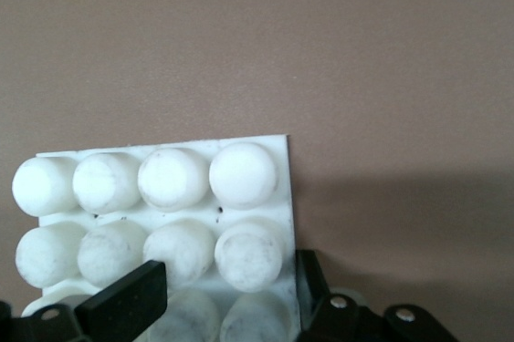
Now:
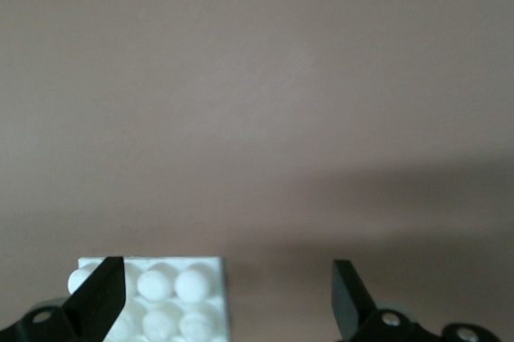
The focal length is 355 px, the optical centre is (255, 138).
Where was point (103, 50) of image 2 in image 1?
out of view
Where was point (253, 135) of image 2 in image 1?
hidden
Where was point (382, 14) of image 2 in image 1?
[199, 8]
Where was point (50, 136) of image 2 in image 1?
out of view
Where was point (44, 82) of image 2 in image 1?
out of view
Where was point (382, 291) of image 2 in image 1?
out of view
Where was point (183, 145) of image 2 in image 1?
out of view
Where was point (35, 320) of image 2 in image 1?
on the gripper
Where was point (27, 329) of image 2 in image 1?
on the gripper
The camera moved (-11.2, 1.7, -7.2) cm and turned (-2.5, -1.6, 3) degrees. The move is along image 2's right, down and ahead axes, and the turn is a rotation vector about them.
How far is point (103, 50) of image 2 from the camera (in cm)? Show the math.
Match in image 1: out of view, so can't triangulate
Depth by eye ≈ 29.2 cm
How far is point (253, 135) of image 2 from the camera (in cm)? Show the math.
Match in image 1: hidden, so can't triangulate
Depth by eye ≈ 26.2 cm
